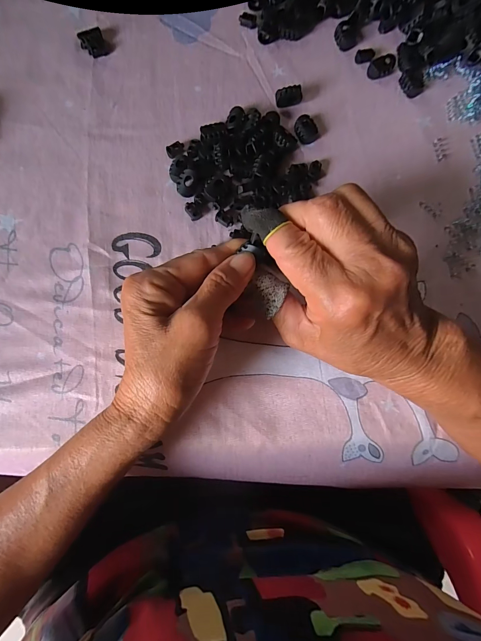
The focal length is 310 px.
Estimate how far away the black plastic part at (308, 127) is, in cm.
26.5
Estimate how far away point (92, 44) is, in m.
0.275
